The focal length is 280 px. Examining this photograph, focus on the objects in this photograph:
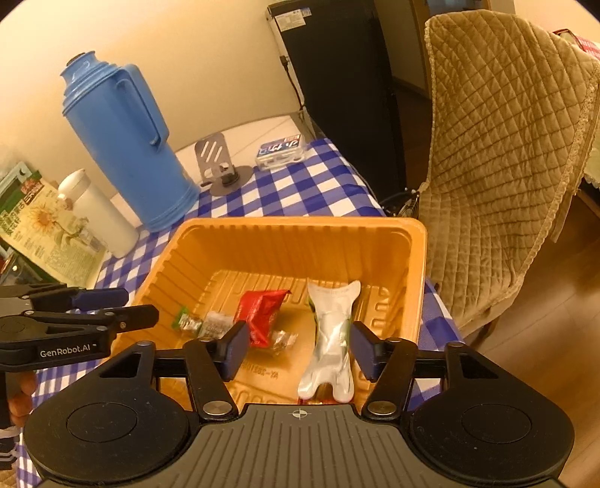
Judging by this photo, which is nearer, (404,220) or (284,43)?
(404,220)

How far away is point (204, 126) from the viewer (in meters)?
0.998

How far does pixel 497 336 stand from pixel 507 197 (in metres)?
0.604

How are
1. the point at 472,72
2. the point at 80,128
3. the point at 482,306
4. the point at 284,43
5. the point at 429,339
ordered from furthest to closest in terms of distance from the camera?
1. the point at 284,43
2. the point at 482,306
3. the point at 472,72
4. the point at 80,128
5. the point at 429,339

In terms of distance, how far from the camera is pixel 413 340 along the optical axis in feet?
0.512

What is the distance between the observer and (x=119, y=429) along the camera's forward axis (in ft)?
0.139

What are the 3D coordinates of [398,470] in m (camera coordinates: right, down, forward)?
(0.018, 0.038, 0.038)

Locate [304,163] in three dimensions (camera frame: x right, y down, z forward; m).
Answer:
(0.009, -0.159, 0.443)

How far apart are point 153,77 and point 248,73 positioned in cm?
36.9

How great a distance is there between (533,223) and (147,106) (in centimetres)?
72.4

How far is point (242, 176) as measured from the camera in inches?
18.84

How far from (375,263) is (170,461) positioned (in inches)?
9.01

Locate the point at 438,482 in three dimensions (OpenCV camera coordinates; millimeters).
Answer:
(25, 39, 33)

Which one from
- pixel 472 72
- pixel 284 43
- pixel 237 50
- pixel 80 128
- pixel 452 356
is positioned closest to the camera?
pixel 452 356

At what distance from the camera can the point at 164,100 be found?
2.876 feet

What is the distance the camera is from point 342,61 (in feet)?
2.130

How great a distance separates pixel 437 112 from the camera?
1.881ft

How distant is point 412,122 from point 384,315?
2196 millimetres

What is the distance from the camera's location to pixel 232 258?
321mm

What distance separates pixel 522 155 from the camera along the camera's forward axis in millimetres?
390

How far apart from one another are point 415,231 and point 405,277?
38 millimetres

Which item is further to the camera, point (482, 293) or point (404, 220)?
point (482, 293)

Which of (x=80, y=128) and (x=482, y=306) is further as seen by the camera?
(x=482, y=306)
